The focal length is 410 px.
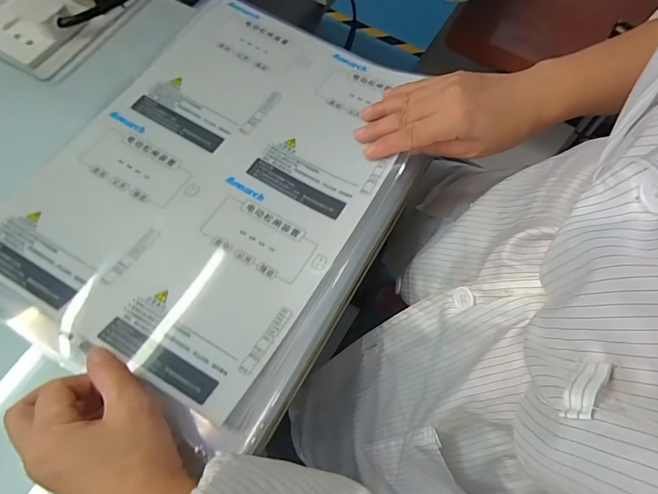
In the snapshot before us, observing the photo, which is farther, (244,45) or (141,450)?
(244,45)

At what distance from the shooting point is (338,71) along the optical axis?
0.439 meters

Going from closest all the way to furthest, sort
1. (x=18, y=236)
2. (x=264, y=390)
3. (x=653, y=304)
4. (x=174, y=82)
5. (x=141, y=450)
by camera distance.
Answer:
(x=653, y=304), (x=141, y=450), (x=264, y=390), (x=18, y=236), (x=174, y=82)

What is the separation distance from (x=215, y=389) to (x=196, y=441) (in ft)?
0.119

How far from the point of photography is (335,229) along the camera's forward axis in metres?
0.356

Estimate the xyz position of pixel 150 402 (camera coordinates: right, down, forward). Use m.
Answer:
(-0.115, 0.103, 0.273)

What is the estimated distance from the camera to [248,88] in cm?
43.1

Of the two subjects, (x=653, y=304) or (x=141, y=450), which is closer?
(x=653, y=304)

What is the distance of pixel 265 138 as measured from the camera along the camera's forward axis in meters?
0.406

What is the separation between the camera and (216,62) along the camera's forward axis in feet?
1.475

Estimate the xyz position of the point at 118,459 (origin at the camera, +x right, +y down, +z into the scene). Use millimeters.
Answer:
(-124, 127, 248)

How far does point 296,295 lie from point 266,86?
0.225 metres

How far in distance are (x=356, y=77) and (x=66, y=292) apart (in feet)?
1.079

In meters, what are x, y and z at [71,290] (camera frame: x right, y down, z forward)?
(-0.198, 0.035, 0.337)

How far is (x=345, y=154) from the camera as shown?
38.7cm

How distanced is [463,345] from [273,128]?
0.268 m

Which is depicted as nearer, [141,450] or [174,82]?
[141,450]

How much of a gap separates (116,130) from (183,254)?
152 mm

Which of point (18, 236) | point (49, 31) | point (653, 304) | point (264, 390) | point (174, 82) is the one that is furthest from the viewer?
point (49, 31)

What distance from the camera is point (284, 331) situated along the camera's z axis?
1.062 ft

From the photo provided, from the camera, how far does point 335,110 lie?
1.374 ft

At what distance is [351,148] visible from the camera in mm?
389

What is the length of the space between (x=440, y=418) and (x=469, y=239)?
0.483 ft
